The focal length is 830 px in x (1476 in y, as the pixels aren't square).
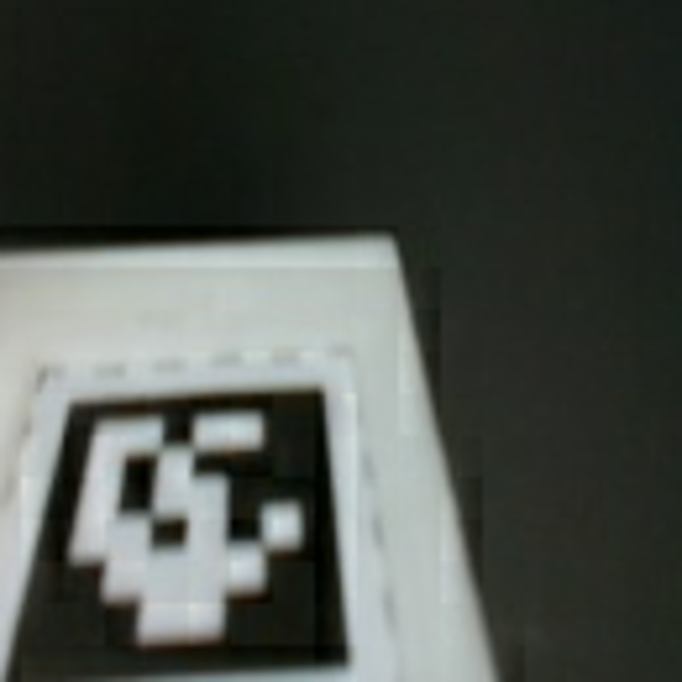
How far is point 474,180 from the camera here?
13.4 cm

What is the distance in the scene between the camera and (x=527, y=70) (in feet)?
0.428

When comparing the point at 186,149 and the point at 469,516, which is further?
the point at 469,516

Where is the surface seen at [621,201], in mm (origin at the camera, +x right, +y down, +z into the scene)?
(45, -13, 137)

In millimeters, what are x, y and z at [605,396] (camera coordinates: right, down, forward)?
(45, 5, 145)

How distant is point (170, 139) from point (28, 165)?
2.2cm

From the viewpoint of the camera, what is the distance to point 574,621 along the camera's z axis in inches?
6.12

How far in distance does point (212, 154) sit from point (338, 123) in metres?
0.020

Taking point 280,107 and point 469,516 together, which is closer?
point 280,107

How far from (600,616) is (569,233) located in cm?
4.3

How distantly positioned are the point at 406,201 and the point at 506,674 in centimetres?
5.6

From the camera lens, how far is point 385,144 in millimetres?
131

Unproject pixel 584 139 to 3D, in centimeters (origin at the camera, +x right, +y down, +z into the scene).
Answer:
(3.8, -1.8, 13.4)

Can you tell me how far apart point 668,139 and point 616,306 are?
0.68 inches

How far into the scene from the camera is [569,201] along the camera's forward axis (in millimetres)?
136

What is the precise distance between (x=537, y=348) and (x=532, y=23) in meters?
0.031

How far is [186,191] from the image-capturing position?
0.426ft

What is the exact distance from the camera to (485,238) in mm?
136

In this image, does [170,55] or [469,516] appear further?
[469,516]

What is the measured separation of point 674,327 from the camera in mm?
143

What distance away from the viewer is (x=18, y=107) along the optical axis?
124 millimetres
